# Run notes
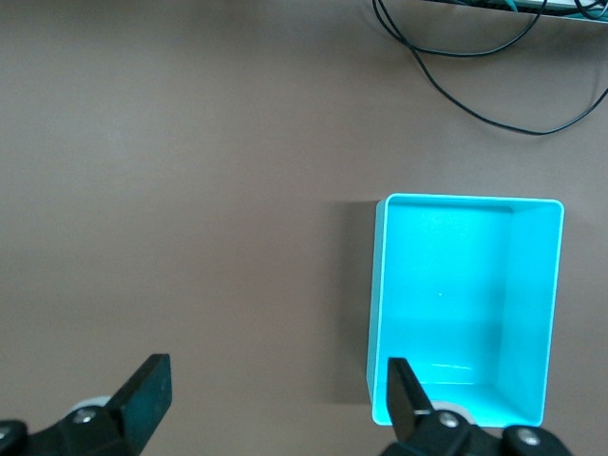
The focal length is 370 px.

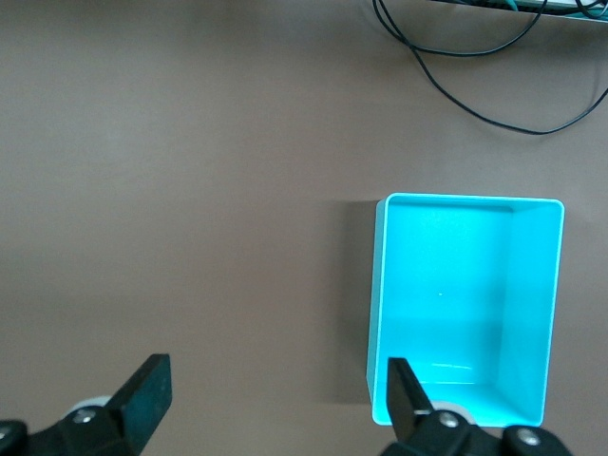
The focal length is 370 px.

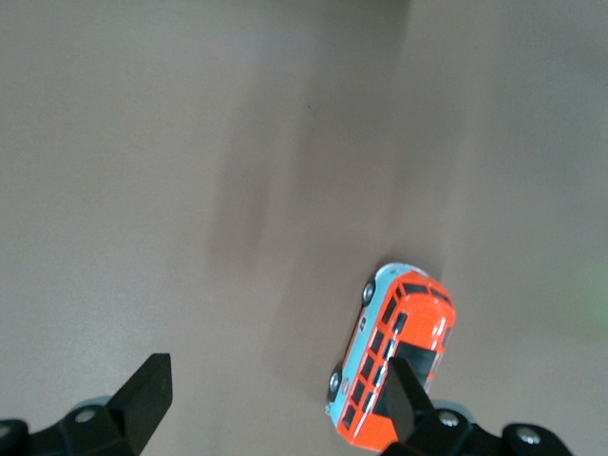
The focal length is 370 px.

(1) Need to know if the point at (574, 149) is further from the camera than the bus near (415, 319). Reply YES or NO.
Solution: YES
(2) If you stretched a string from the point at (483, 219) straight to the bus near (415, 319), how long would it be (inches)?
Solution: About 4.2 inches
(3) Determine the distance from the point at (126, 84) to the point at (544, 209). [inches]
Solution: About 12.6 inches
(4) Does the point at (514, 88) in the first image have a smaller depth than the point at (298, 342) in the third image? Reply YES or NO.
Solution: NO
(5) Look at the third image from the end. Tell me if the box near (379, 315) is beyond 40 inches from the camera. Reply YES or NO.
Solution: NO
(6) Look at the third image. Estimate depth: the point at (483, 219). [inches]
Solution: About 11.1 inches
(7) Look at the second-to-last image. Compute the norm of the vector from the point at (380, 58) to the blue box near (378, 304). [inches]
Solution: About 14.6 inches
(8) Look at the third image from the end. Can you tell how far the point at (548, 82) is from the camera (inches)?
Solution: About 22.5 inches
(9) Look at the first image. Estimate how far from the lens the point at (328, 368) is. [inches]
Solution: About 23.5 inches
